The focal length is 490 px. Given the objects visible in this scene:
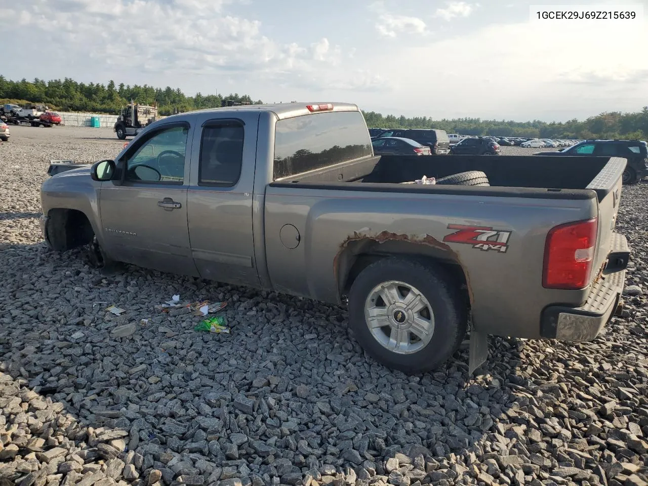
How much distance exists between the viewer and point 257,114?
4.32 meters

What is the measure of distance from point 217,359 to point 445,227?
6.90ft

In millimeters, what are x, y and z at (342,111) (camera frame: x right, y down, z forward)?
(205, -1455, 5395)

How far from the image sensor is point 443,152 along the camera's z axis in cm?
2672

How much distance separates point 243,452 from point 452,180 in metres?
2.62

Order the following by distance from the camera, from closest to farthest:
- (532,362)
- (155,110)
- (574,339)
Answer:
(574,339) → (532,362) → (155,110)

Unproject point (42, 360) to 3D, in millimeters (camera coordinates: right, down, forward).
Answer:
(-2204, 917, 3809)

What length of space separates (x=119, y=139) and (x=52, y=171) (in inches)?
1207

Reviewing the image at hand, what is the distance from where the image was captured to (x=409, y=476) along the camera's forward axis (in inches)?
107

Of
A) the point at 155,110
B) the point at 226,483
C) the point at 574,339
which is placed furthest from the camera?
the point at 155,110

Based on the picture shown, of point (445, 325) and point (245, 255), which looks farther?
point (245, 255)

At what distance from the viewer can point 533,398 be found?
3461 millimetres

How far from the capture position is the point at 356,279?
3820mm

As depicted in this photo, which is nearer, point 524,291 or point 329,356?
point 524,291

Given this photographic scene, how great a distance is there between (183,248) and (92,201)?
4.73 ft

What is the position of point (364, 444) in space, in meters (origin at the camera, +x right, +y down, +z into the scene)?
(0.24, 1.23, 2.96)

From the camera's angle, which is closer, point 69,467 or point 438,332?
point 69,467

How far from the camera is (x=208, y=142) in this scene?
4566 mm

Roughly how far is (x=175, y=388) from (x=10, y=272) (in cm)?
348

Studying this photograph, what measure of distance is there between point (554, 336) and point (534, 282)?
393 mm

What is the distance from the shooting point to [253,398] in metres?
3.41

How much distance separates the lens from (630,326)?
4688 millimetres

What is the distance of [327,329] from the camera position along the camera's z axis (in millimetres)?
4512
